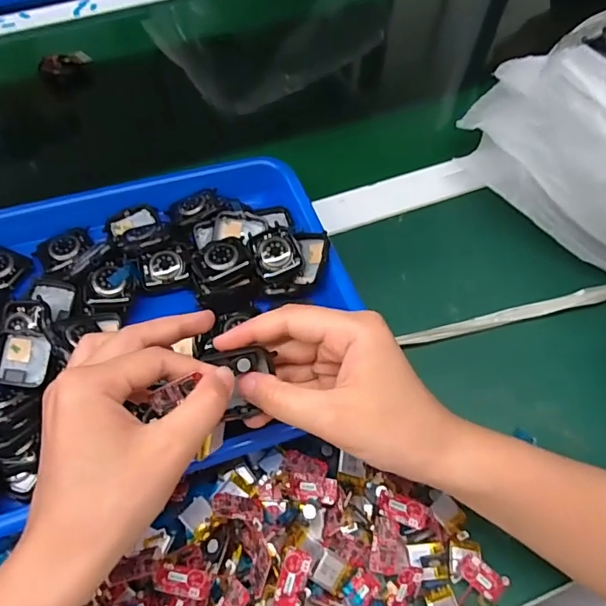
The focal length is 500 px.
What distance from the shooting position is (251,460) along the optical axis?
318mm

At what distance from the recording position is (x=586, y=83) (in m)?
0.345

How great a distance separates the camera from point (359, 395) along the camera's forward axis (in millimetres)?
244

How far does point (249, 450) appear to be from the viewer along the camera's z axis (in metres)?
0.317

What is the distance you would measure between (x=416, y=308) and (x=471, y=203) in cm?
10.4

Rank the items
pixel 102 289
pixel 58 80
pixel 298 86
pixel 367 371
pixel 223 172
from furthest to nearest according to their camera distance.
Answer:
pixel 298 86, pixel 58 80, pixel 223 172, pixel 102 289, pixel 367 371

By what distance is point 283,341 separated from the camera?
26.3cm

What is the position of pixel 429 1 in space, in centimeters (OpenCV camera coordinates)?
(40.1, -97.6, 164.6)

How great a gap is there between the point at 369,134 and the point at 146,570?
1923 millimetres

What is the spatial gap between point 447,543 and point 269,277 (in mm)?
208

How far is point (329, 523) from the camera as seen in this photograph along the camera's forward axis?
11.36 inches

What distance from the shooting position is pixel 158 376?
0.234 m

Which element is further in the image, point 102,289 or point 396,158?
point 396,158

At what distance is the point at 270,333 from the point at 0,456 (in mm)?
182

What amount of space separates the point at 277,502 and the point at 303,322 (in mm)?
115

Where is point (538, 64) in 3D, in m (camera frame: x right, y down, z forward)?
(0.175, -0.179, 0.388)

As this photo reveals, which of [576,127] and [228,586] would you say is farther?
[576,127]

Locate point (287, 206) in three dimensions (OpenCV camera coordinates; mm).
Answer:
(-14, -81, 416)

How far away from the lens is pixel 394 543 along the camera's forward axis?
294 millimetres

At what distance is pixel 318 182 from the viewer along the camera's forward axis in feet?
6.829

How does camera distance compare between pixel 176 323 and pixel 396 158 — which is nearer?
pixel 176 323

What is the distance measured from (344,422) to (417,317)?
7.25 inches

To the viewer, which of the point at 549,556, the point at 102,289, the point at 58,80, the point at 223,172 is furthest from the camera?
the point at 58,80
